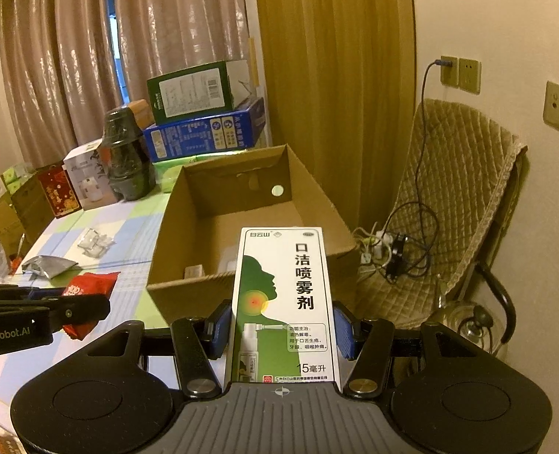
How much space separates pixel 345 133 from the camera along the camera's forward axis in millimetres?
860

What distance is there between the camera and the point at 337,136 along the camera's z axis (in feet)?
2.83

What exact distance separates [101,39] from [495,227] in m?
2.04

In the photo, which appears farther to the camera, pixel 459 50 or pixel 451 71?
pixel 451 71

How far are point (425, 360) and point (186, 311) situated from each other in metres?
0.25

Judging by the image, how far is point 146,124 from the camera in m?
0.66

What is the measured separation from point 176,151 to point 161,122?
85mm

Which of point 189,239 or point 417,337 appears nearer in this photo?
point 417,337

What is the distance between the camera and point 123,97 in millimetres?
1366

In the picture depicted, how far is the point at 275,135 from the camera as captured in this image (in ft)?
2.74

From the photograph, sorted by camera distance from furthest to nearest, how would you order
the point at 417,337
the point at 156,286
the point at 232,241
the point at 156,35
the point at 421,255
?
the point at 156,35 > the point at 421,255 > the point at 232,241 > the point at 156,286 > the point at 417,337

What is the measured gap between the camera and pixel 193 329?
0.09 meters

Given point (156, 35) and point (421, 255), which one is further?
point (156, 35)

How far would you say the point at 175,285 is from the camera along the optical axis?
24.5 cm

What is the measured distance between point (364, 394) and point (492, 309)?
2.322 feet

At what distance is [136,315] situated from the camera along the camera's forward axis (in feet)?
1.24

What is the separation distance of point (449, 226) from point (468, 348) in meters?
0.70

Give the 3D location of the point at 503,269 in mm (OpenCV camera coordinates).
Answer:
(571, 100, 529)

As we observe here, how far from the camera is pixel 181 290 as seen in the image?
24.9 cm

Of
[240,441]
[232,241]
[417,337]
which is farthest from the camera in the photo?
[232,241]

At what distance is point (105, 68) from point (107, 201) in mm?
1174

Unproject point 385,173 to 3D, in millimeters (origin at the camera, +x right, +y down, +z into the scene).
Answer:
(390, -202, 964)

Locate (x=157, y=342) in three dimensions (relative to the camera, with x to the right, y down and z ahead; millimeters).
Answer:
(-41, 39, 81)
